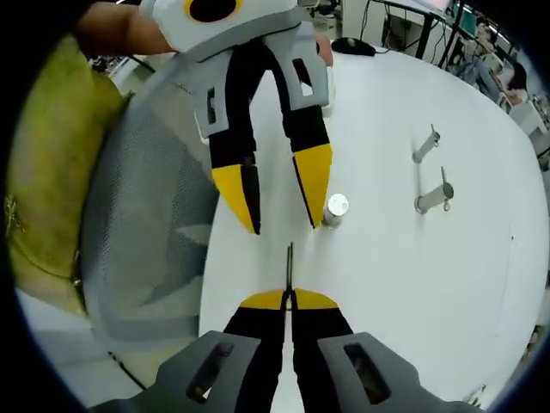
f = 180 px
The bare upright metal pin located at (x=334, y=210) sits 15.3cm from the camera.
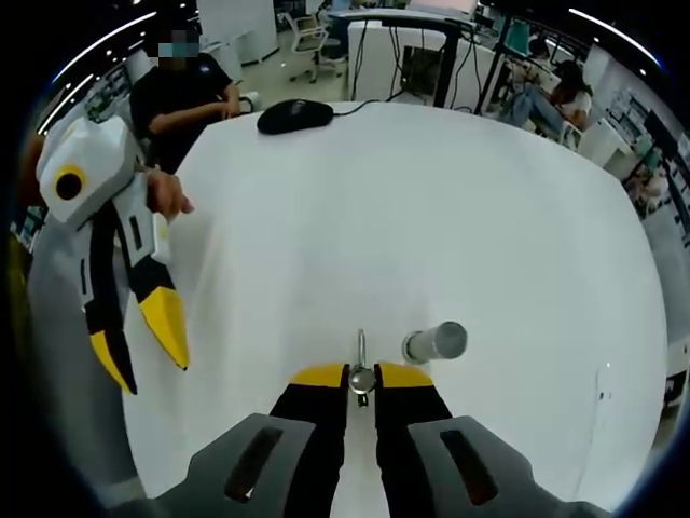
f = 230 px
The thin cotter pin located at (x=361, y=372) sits 10.1cm from the camera.
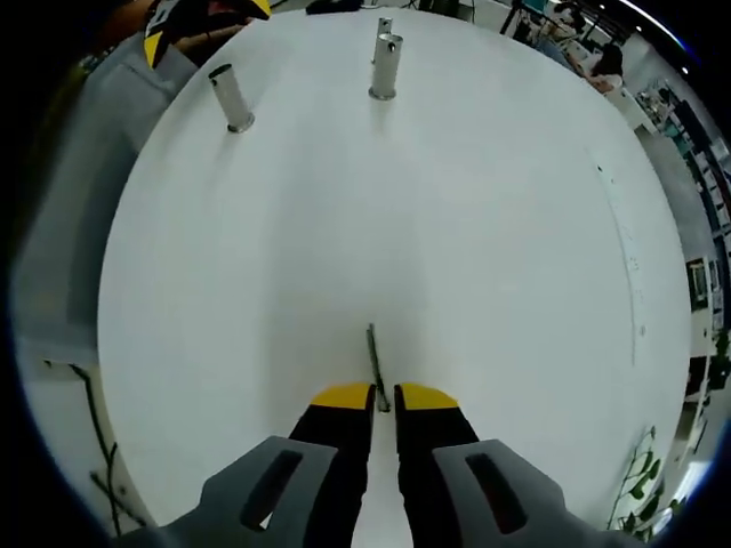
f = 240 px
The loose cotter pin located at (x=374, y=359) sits 12.8cm from the camera.
